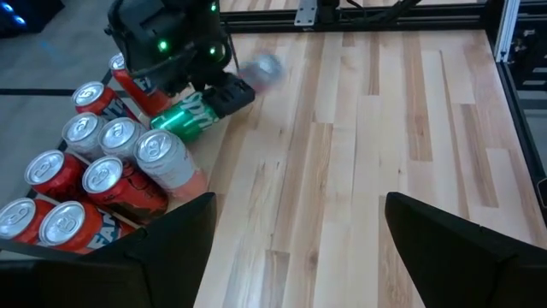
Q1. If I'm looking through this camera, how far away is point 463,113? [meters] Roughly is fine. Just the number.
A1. 0.53

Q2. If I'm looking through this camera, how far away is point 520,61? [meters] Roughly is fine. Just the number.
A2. 0.69

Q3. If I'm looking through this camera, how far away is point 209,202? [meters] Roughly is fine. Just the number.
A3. 0.10

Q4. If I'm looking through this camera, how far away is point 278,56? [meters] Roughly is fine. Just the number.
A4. 0.69

